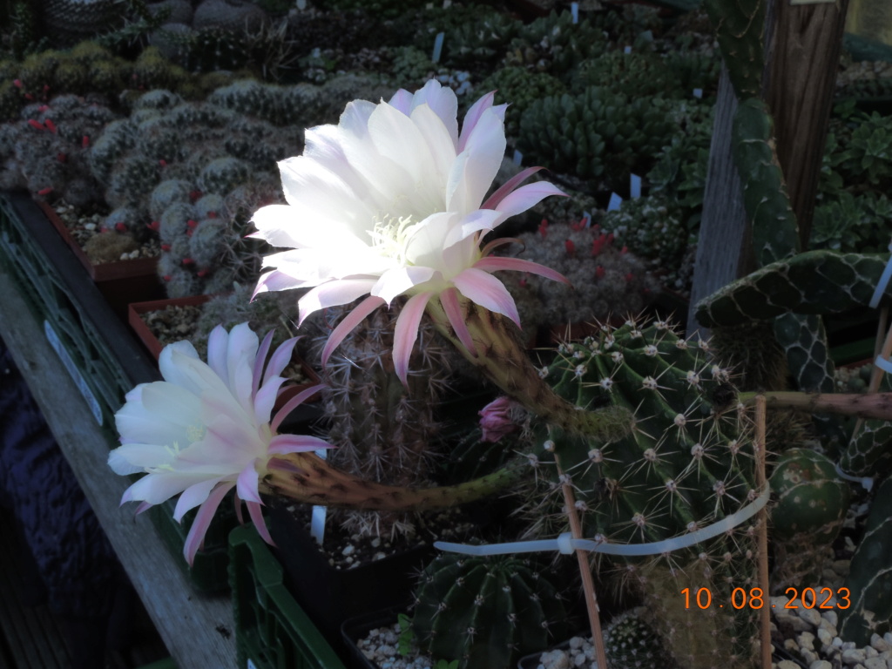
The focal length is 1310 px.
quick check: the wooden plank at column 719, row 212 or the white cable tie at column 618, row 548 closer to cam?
white cable tie
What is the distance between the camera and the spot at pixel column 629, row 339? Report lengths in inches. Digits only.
20.7
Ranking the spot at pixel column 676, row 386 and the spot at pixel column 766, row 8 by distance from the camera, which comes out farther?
spot at pixel column 766, row 8
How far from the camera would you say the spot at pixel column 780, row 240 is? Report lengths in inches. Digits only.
25.0
